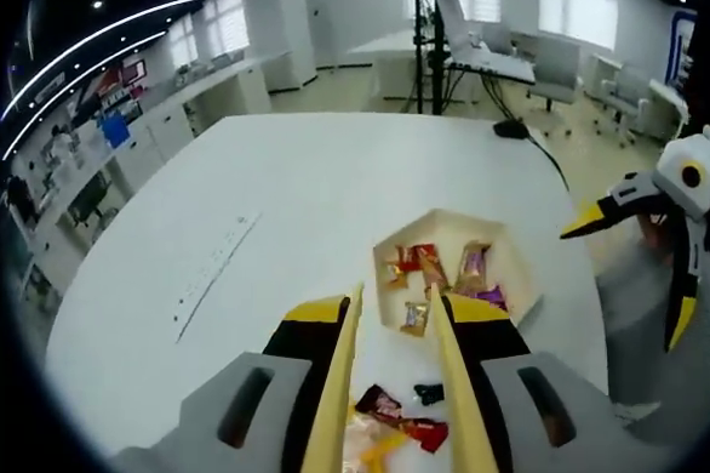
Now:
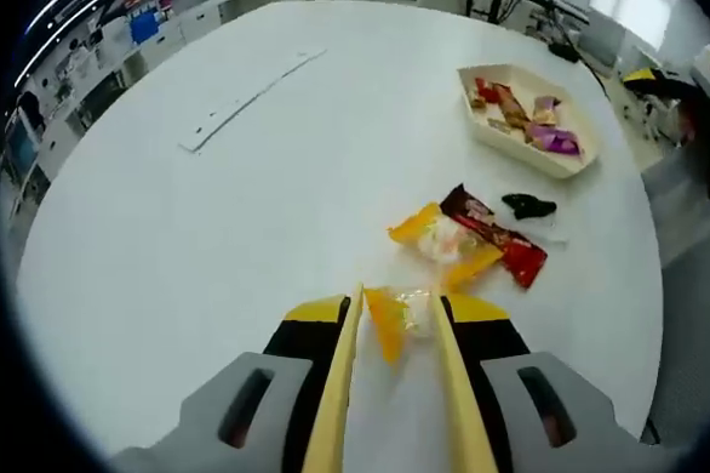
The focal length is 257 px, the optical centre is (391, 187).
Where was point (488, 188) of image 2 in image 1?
[403, 378]
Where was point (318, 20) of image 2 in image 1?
[259, 156]
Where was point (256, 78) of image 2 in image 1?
[209, 256]
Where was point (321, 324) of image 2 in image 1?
on the gripper
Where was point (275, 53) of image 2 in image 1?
[222, 218]
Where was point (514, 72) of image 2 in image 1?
[441, 218]
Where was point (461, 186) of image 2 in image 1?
[374, 386]
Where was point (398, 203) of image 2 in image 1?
hidden
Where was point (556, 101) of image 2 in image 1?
[485, 247]
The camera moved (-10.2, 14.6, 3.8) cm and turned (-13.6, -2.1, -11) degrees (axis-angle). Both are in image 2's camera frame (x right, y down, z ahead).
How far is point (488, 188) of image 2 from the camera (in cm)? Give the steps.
Match in image 1: (403, 378)
Lens distortion: too large to triangulate
Depth by eye ≈ 22.4 cm
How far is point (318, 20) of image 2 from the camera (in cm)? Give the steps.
Match in image 1: (259, 156)
Lens distortion: too large to triangulate
Depth by eye ≈ 54.5 cm
